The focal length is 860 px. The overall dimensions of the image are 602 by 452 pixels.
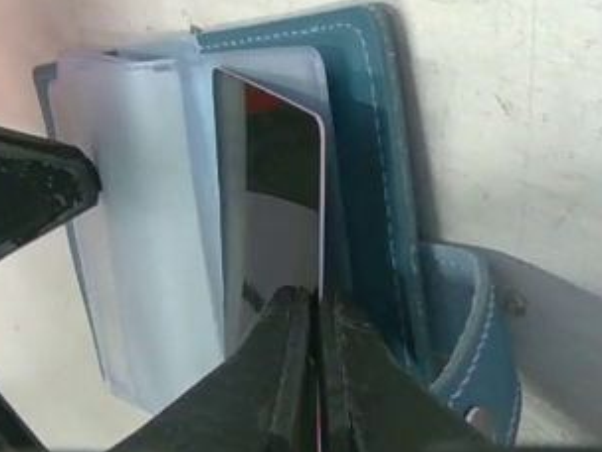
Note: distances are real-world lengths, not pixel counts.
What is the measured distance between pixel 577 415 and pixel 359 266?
4.4cm

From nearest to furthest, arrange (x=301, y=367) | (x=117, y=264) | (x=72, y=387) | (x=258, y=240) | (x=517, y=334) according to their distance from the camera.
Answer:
(x=301, y=367)
(x=517, y=334)
(x=258, y=240)
(x=117, y=264)
(x=72, y=387)

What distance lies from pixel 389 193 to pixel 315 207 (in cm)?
1.4

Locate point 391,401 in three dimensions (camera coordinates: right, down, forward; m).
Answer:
(0.010, 0.019, 0.093)

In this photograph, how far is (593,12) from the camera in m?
0.111

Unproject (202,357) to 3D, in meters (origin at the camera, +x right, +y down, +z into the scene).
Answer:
(-0.023, 0.032, 0.209)

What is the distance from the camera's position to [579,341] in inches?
5.13

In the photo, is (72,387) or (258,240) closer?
(258,240)

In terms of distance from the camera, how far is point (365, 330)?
12.1 cm

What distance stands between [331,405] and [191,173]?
0.344ft

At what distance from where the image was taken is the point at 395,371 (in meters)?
0.103

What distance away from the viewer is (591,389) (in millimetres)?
132

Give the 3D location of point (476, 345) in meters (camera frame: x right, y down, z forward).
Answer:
(0.027, 0.018, 0.130)

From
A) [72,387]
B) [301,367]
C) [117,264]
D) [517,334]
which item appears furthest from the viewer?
[72,387]

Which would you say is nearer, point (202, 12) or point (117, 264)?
point (202, 12)

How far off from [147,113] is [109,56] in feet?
0.085

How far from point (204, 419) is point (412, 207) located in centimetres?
6.9

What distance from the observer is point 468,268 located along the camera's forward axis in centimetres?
13.8

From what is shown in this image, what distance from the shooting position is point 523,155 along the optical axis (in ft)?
0.418

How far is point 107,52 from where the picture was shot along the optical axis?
0.224 m

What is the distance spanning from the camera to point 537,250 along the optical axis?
5.18 inches

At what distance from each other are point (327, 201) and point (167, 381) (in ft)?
0.334

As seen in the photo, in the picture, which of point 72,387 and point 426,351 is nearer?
point 426,351
